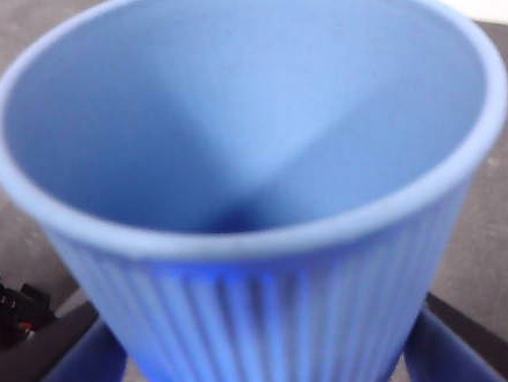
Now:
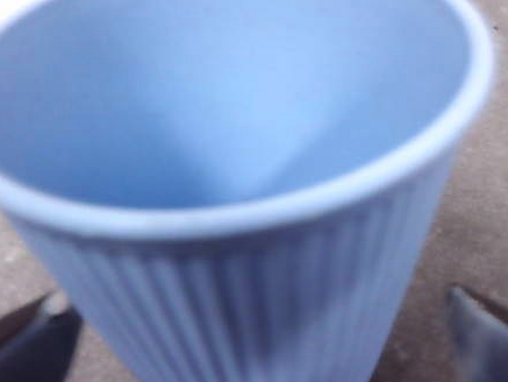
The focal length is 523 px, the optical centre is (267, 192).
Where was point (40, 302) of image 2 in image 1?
on the gripper
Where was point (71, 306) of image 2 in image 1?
on the gripper
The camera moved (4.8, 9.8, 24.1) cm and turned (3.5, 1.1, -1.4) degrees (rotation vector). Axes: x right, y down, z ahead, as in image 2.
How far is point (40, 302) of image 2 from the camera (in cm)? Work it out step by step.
Match in image 1: it moves with the camera, so can't triangulate
Depth by eye ≈ 11.3 cm
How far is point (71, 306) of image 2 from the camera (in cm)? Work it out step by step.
Match in image 1: it moves with the camera, so can't triangulate
Depth by eye ≈ 11.7 cm
